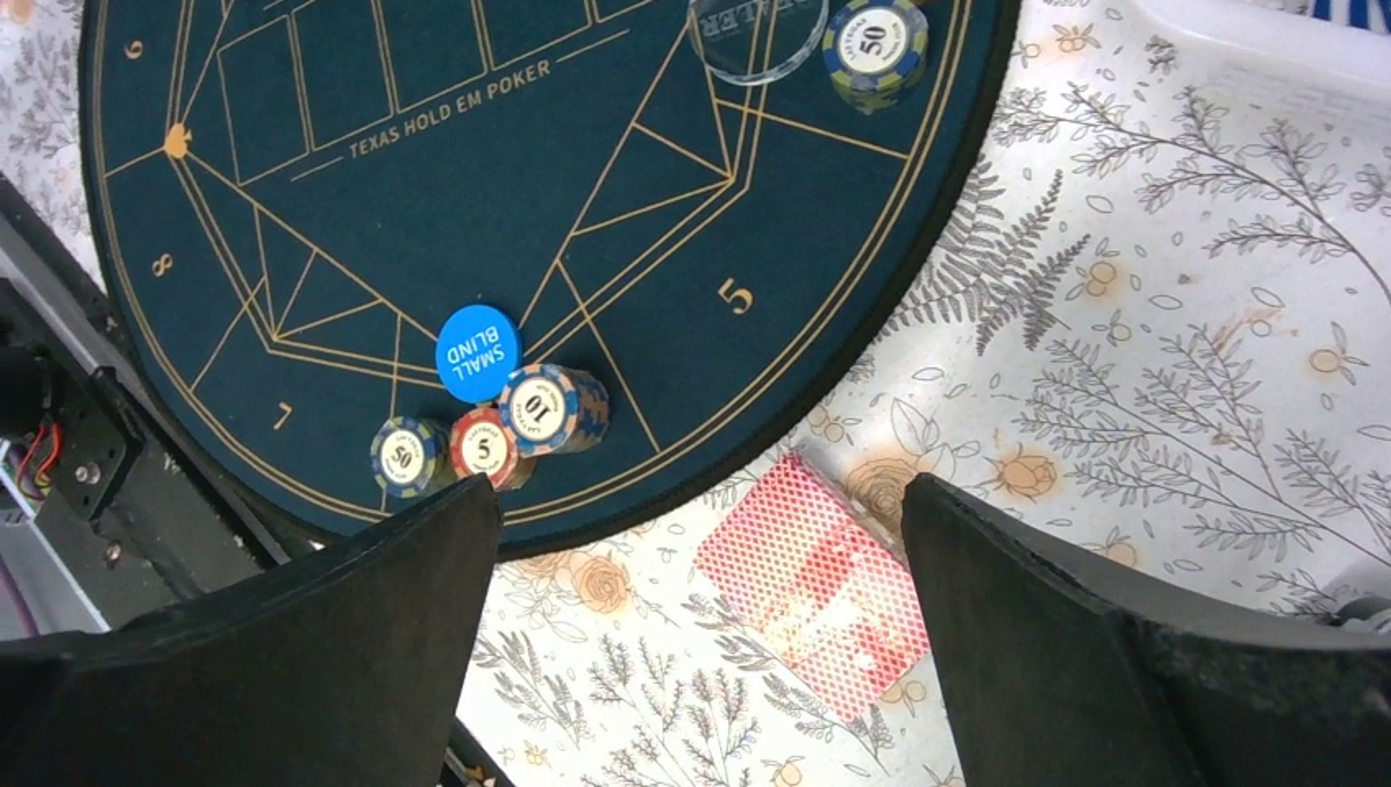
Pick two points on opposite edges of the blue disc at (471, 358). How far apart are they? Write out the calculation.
Actual size: about 4.9 cm
Opposite edges: (450, 391), (501, 313)
Size in the image = sqrt((501 - 450)^2 + (391 - 313)^2) = 93 px
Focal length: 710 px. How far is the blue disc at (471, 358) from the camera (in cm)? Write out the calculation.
Depth = focal length * actual size / size in the image = 710 * 4.9 / 93 = 37.4 cm
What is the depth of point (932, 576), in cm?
12.9
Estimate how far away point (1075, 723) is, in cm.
8.0
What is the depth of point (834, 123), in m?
0.31
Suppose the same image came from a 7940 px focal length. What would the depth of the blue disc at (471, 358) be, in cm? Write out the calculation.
Depth = focal length * actual size / size in the image = 7940 * 4.9 / 93 = 418.3 cm
